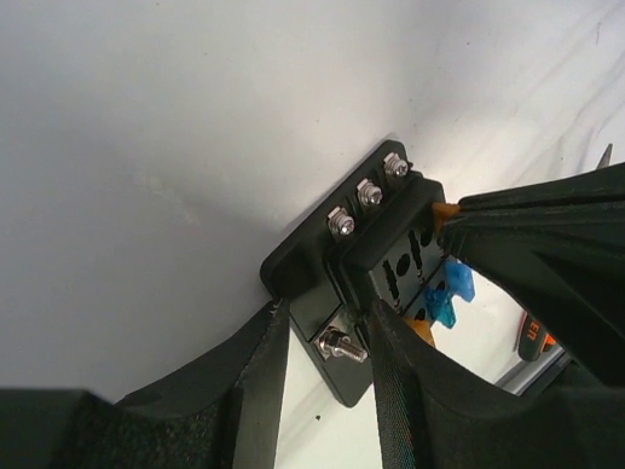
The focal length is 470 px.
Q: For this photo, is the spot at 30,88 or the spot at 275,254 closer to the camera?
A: The spot at 30,88.
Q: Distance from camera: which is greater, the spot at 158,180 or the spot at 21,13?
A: The spot at 158,180.
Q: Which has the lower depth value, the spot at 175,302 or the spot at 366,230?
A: The spot at 175,302.
